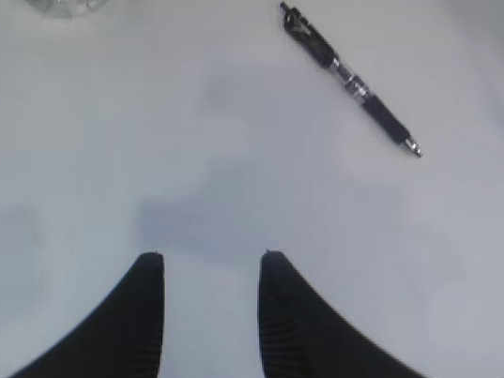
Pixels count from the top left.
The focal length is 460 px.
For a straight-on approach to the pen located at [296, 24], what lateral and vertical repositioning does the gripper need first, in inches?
2.4 inches right and 1.9 inches up
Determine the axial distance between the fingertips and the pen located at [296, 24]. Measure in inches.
9.5 inches
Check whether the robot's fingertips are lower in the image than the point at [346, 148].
yes
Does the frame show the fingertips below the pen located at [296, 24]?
yes
